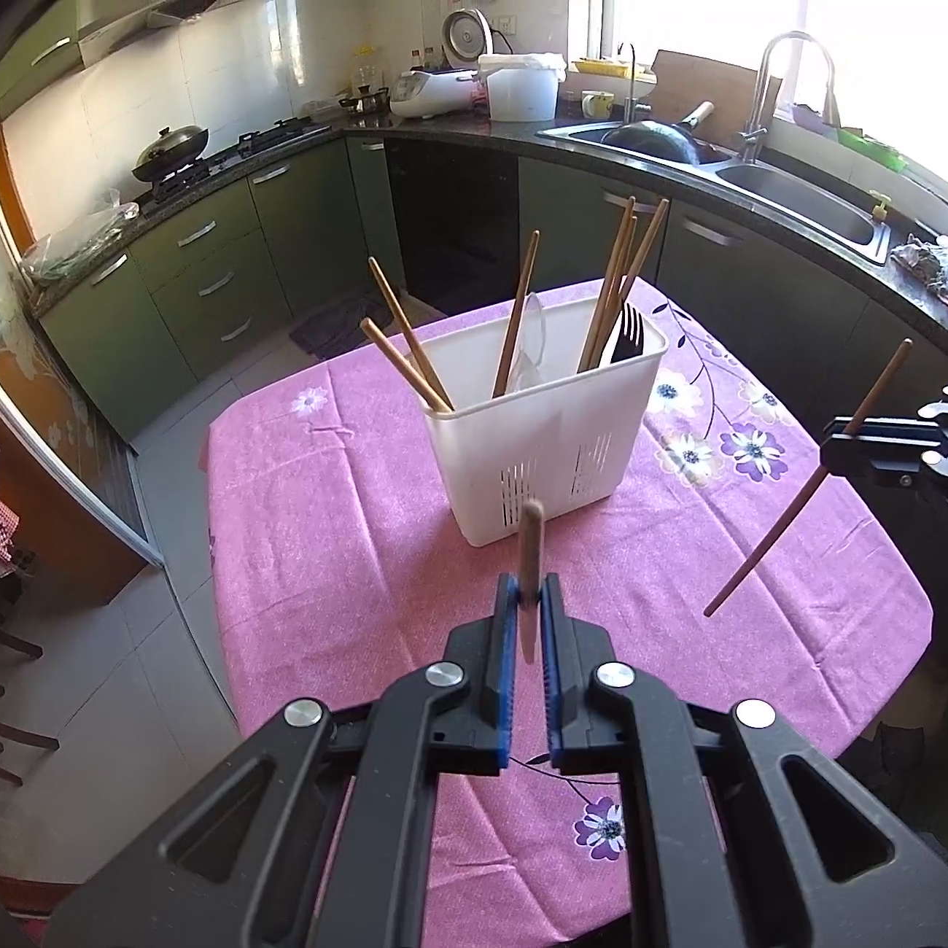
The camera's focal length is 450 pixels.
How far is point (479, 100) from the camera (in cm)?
105.8
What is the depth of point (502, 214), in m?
1.021
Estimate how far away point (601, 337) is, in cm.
27.7
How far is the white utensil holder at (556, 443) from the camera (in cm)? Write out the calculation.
Actual span ≈ 13.4 cm
Edge pixels: (432, 449), (653, 381)
Span in pixels = sqrt((653 - 432)^2 + (449 - 381)^2) = 231 px
Distance = focal length * actual span / span in pixels = 450 * 13.4 / 231 = 26.1 cm
